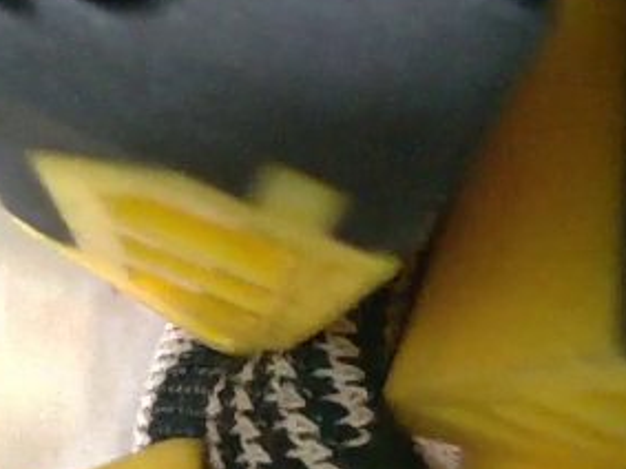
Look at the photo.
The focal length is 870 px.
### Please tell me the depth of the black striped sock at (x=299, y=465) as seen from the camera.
I'd estimate 7.9cm.

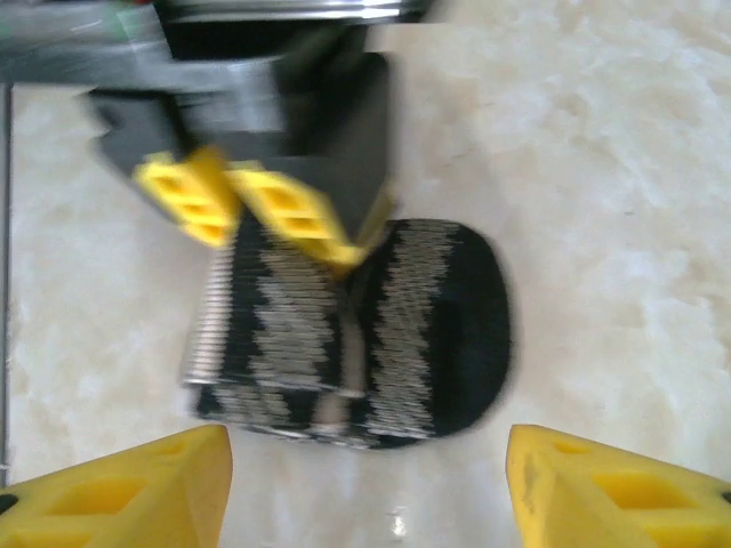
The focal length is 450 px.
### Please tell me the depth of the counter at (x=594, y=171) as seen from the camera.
I'd estimate 20.6cm.

